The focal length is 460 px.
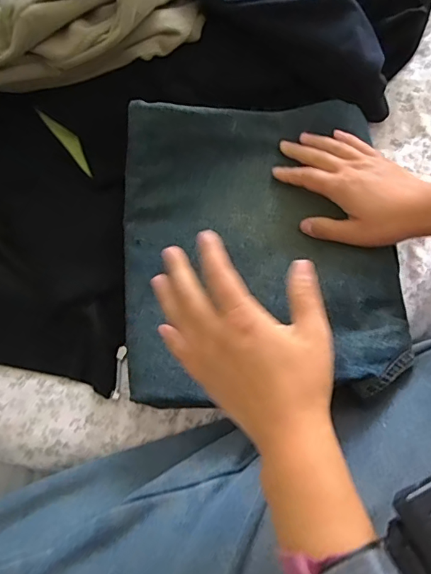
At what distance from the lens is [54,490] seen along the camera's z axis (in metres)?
0.426

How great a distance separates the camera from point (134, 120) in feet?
1.414

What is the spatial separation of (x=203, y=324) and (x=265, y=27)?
325 millimetres

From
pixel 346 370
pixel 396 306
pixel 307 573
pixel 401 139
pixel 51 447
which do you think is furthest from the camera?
pixel 401 139

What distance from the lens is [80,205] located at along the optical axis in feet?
1.639

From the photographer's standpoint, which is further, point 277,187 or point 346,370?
point 277,187

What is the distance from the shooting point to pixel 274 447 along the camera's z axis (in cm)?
28.6

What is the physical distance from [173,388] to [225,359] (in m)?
0.104

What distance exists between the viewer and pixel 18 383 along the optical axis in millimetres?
453

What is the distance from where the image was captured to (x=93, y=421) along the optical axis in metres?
0.446

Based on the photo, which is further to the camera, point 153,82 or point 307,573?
point 153,82

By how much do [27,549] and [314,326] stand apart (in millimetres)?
300

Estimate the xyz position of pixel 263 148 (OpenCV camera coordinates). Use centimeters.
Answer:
(5.0, -14.5, 47.1)

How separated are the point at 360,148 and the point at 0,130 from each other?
368mm

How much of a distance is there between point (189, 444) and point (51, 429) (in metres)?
0.129

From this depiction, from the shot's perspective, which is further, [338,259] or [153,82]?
[153,82]

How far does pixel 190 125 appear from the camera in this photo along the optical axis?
0.446 metres

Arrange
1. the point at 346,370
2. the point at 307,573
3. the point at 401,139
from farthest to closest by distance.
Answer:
1. the point at 401,139
2. the point at 346,370
3. the point at 307,573

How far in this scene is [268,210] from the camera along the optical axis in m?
0.454

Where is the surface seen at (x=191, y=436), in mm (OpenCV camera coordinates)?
(-21, 133, 430)

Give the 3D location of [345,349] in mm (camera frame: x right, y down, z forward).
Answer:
(102, 49, 365)

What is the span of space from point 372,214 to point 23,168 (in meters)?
0.355

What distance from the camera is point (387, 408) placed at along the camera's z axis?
0.356m
